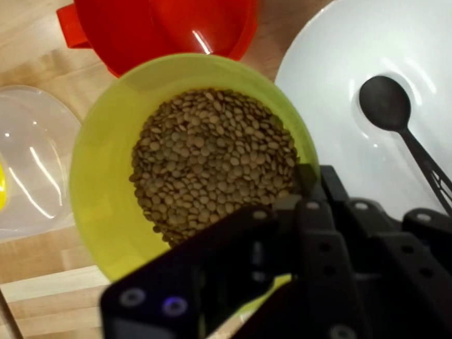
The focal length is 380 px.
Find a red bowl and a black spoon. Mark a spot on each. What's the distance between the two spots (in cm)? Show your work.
Red bowl: pixel (124, 13), depth ≈ 31.9 cm
Black spoon: pixel (385, 103), depth ≈ 30.0 cm
Offset across the image ≈ 22.7 cm
Depth offset = 31.9 - 30.0 = 1.9 cm
Distance = √(offset across the image² + depth offset²) = √(22.7² + 1.9²) = 22.8 cm
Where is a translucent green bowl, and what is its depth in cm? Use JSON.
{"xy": [98, 183], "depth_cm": 19.6}
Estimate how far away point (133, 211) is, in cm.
20.8
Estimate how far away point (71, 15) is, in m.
0.29
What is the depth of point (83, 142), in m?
0.19
